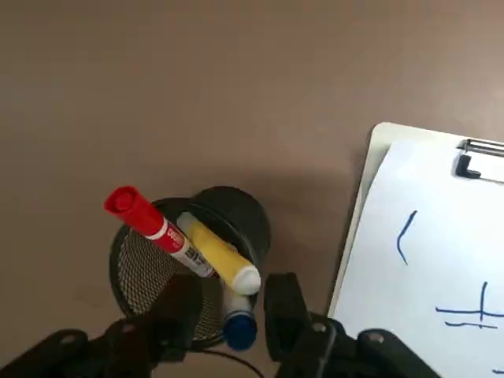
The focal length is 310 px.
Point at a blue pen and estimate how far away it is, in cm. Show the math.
Position in the image: (239, 327)
Edge pixels: (239, 295), (240, 351)
Apparent span = sqrt((240 - 239)^2 + (351 - 295)^2) = 56 px
Physical span ≈ 2.4 cm
Depth = focal length * physical span / apparent span = 310 * 2.4 / 56 = 13.3 cm
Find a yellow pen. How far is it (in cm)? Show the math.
Position in the image: (216, 256)
Edge pixels: (211, 266), (233, 245)
Apparent span = sqrt((233 - 211)^2 + (266 - 245)^2) = 30 px
Physical span ≈ 1.6 cm
Depth = focal length * physical span / apparent span = 310 * 1.6 / 30 = 16.5 cm
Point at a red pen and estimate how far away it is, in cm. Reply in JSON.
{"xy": [150, 224], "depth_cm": 15.5}
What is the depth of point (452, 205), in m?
0.231
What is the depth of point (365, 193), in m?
0.242
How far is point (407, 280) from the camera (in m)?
0.244
